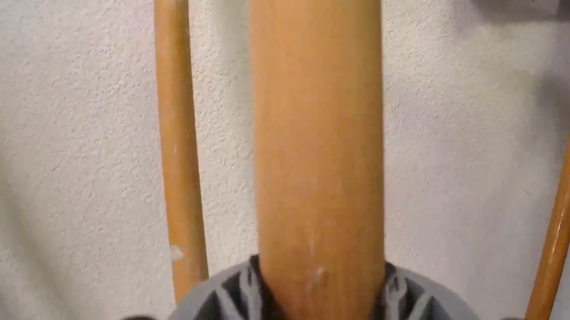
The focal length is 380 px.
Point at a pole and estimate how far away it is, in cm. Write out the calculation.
Pixel: (310, 40)
Endpoints: (253, 86), (383, 82)
Apparent size = sqrt((383 - 253)^2 + (86 - 82)^2) = 130 px
True size ≈ 3.4 cm
Distance = focal length * true size / apparent size = 380 * 3.4 / 130 = 9.9 cm
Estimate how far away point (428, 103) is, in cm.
40.4
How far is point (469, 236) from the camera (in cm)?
44.5
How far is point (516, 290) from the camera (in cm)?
48.0
